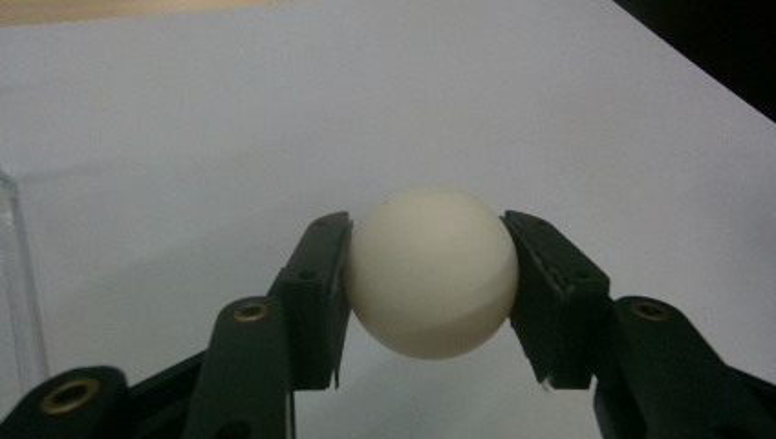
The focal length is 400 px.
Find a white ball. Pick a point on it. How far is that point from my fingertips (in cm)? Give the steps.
Where the fingertips would meet: pixel (422, 246), depth: about 11.4 cm
White ball: pixel (432, 256), depth: about 6.9 cm
Ahead = object depth - fingertip depth = 6.9 - 11.4 = -4.5 cm
Right of the fingertips: about -0.2 cm
Down from the fingertips: about -0.1 cm
Distance = sqrt(ahead^2 + right^2 + down^2) = sqrt((-4.5)^2 + (-0.2)^2 + (-0.1)^2) = 4.5 cm
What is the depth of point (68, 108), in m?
0.21
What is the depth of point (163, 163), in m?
0.21
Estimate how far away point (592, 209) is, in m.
0.26
